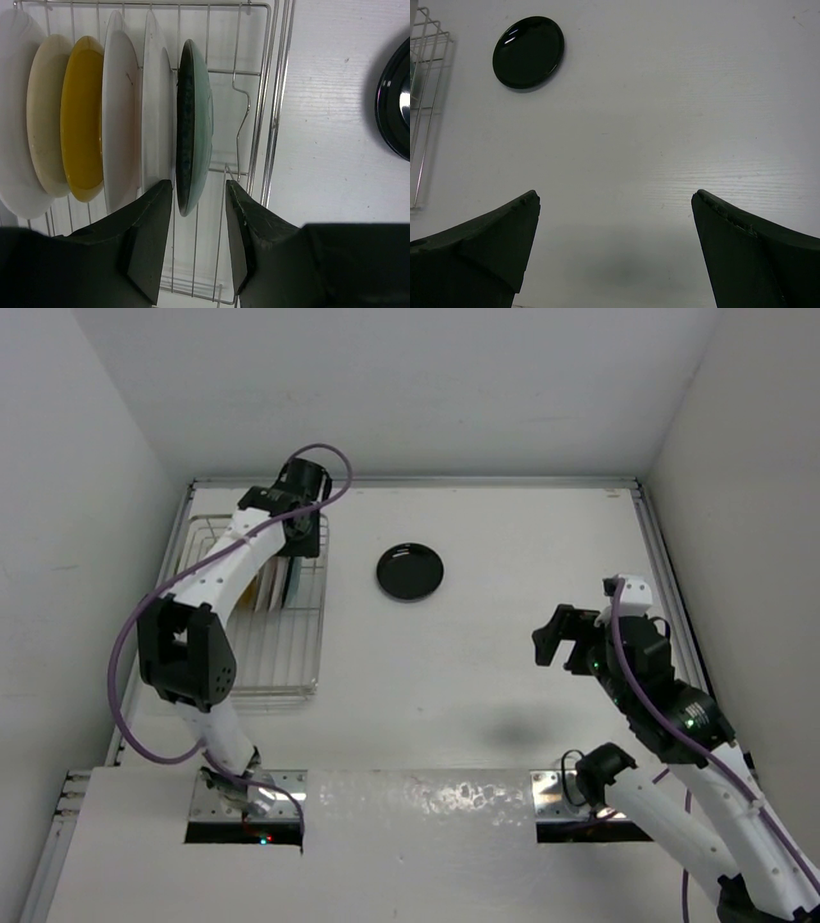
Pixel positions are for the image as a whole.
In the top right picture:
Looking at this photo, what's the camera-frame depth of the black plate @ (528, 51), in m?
0.471 m.
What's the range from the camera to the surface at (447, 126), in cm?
49.2 cm.
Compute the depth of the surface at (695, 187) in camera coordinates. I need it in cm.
35.4 cm.
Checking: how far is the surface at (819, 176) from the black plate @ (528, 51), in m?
0.506 m.
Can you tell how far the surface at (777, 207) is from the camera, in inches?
12.8 in.
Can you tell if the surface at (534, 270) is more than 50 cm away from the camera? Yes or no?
No.
